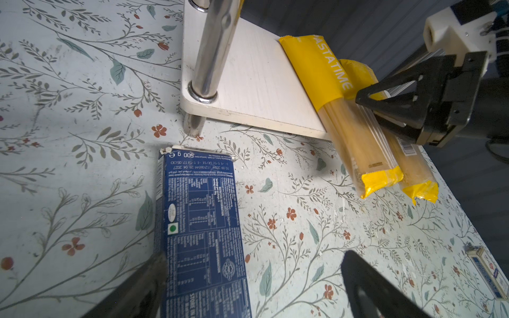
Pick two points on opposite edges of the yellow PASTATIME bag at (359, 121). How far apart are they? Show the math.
Actual size ≈ 26.6 cm
Edge pixels: (315, 35), (392, 185)
Apparent size = sqrt((392 - 315)^2 + (185 - 35)^2) = 169 px
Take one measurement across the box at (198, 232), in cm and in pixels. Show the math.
Actual size ≈ 7.3 cm
Edge pixels: (154, 237), (240, 229)
Apparent size = sqrt((240 - 154)^2 + (237 - 229)^2) = 86 px
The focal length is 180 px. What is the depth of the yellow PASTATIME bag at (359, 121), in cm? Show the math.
Depth = focal length * actual size / apparent size = 180 * 26.6 / 169 = 28.3 cm
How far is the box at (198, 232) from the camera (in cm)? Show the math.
Depth = focal length * actual size / apparent size = 180 * 7.3 / 86 = 15.3 cm
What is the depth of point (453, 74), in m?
0.179
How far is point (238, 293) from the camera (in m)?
0.146
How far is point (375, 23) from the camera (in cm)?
53.9
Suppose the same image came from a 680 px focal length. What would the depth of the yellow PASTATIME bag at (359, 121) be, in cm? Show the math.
Depth = focal length * actual size / apparent size = 680 * 26.6 / 169 = 107.0 cm
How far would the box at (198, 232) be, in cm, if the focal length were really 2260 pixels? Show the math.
Depth = focal length * actual size / apparent size = 2260 * 7.3 / 86 = 191.8 cm
